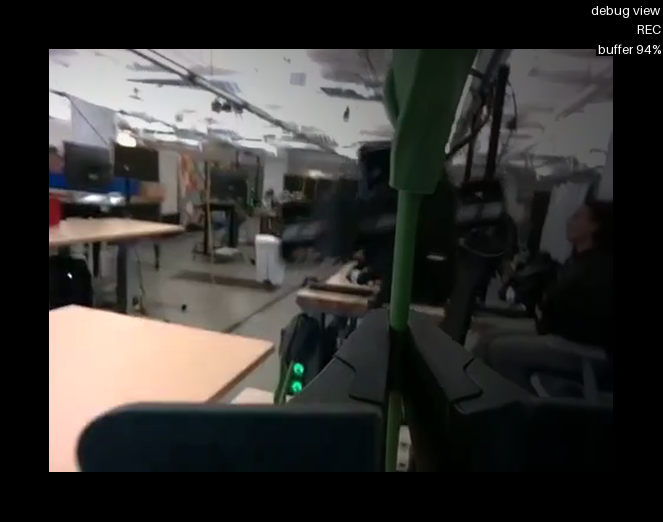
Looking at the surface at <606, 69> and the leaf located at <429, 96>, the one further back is the surface at <606, 69>.
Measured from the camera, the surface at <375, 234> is 1.0 ft away.
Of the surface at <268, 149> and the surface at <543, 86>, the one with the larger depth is the surface at <268, 149>.
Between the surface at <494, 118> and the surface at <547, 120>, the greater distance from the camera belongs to the surface at <547, 120>.
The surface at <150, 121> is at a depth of 16.7 ft.
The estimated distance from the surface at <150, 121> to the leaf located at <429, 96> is 19.0 ft.
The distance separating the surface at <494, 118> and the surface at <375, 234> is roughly 4.9 ft.
